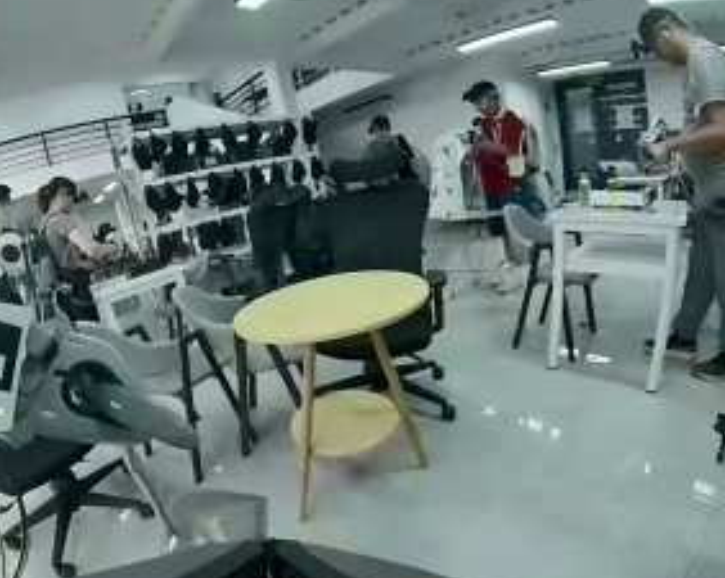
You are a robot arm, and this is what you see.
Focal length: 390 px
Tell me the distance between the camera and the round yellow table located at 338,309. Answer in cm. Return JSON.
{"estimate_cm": 108}
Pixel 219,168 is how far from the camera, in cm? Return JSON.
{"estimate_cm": 335}
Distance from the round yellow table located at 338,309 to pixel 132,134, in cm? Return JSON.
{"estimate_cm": 276}
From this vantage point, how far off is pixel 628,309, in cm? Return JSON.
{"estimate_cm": 259}
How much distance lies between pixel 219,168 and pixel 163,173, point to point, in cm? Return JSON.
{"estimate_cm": 51}
